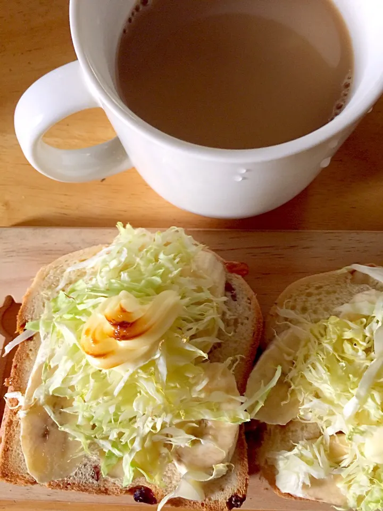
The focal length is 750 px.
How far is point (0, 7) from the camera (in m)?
0.37
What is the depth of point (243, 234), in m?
0.33
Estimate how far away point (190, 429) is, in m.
0.30
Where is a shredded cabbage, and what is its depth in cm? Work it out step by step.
Position in the image: (152, 385)
Endpoints: (120, 223), (163, 502)
Size in pixels = sqrt((163 - 120)**2 + (502 - 223)**2) = 282 px
Real size ~ 10.9 cm
Depth = focal length * real size / size in pixels = 750 * 10.9 / 282 = 29.0 cm
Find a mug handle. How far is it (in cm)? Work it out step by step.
Position in the image: (51, 111)
Endpoints: (35, 81), (92, 179)
Size in pixels = sqrt((92 - 35)**2 + (179 - 81)**2) = 113 px
Real size ~ 4.0 cm
Depth = focal length * real size / size in pixels = 750 * 4.0 / 113 = 26.5 cm
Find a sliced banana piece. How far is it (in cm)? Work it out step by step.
Position in the image: (47, 435)
Endpoints: (35, 366), (55, 479)
Size in pixels = sqrt((55 - 35)**2 + (479 - 366)**2) = 115 px
Real size ~ 4.6 cm
Depth = focal length * real size / size in pixels = 750 * 4.6 / 115 = 30.0 cm
